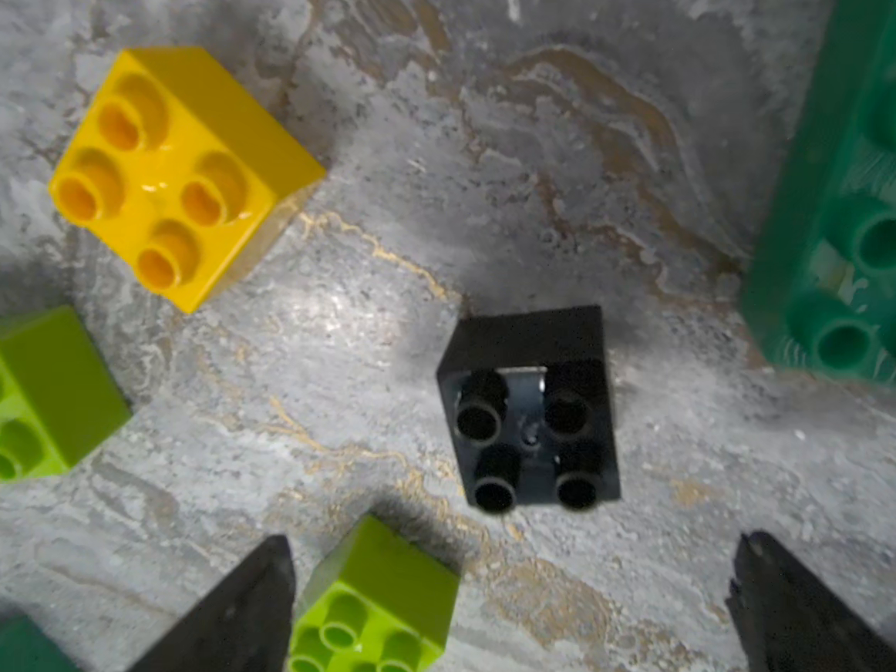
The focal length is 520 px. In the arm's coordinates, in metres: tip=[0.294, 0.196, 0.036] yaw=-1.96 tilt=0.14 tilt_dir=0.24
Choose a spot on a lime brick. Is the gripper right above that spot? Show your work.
Lime brick: at (372, 609)
Going straight down, the gripper lands at: (529, 519)
Error right in the image ≈ -0.036 m
Error up in the image ≈ -0.032 m
Image right, in the arm's axes = (cos(yaw), sin(yaw)) = (cos(-1.96), sin(-1.96)) = (-0.379, -0.925)
Image up, in the arm's axes = (-sin(yaw), cos(yaw)) = (0.925, -0.379)
Move = error right × image right + error up × image up = -0.036 × (-0.379, -0.925) + (-0.032) × (0.925, -0.379) = (-0.016, 0.045) m
Goal = tip + move = (0.294, 0.196) + (-0.016, 0.045) = (0.278, 0.241) m
Length of the move = √((-0.016)² + 0.045²) = 0.048 m
Lined up (within 0.02 m)? 0.048 ≥ 0.02, so no
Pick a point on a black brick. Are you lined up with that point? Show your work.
Black brick: at (530, 409)
Going straight down, the gripper lands at: (529, 519)
Error right in the image ≈ 0.000 m
Error up in the image ≈ 0.025 m
Image right, in the arm's axes = (cos(yaw), sin(yaw)) = (cos(-1.96), sin(-1.96)) = (-0.379, -0.925)
Image up, in the arm's axes = (-sin(yaw), cos(yaw)) = (0.925, -0.379)
Move = error right × image right + error up × image up = 0.000 × (-0.379, -0.925) + 0.025 × (0.925, -0.379) = (0.023, -0.009) m
Goal = tip + move = (0.294, 0.196) + (0.023, -0.009) = (0.317, 0.187) m
Length of the move = √(0.023² + (-0.009)²) = 0.025 m
Lined up (within 0.02 m)? 0.025 ≥ 0.02, so no
